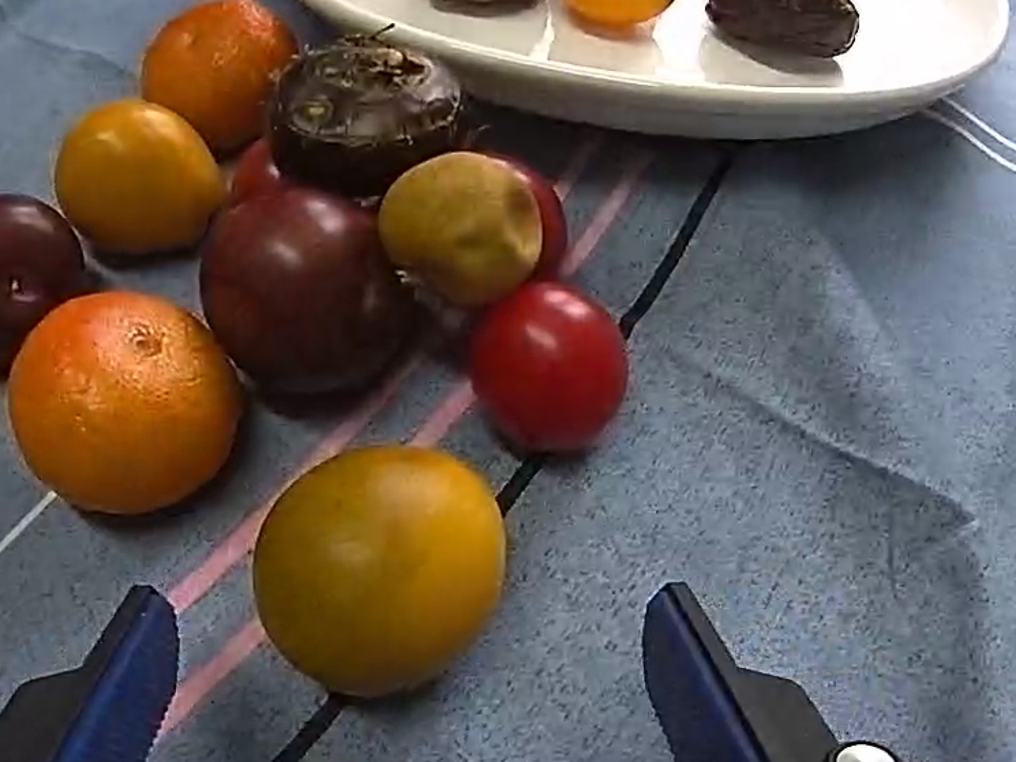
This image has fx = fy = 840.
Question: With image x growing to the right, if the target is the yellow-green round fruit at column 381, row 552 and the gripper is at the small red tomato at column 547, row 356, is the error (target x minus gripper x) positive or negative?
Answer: negative

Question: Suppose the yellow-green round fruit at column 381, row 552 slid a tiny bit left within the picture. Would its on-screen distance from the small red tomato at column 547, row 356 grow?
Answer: yes

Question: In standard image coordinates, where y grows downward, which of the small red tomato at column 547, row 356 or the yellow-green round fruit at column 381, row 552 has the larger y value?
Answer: the yellow-green round fruit

